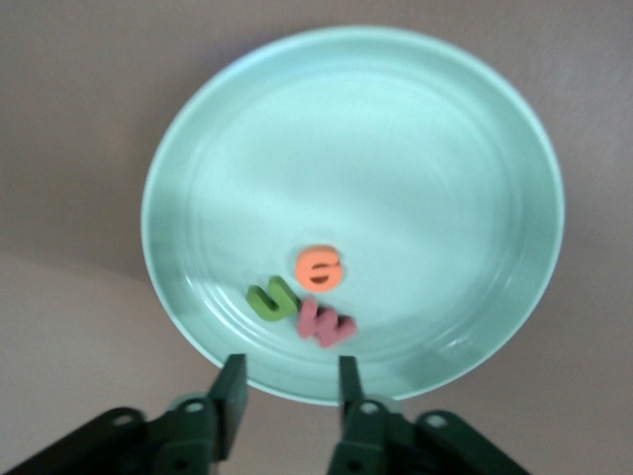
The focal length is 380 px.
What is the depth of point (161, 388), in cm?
25.8
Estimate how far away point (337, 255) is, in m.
0.205
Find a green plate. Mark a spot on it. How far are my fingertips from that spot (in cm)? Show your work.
Where the fingertips would meet: pixel (293, 378), depth ≈ 16.4 cm
Green plate: pixel (372, 142), depth ≈ 18.0 cm
Ahead = object depth - fingertip depth = 18.0 - 16.4 = 1.6 cm
Right of the fingertips ≈ 3.6 cm
Down from the fingertips ≈ -10.5 cm
Distance = sqrt(ahead^2 + right^2 + down^2) = sqrt(1.6^2 + 3.6^2 + (-10.5)^2) = 11.2 cm
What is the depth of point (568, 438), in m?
0.279
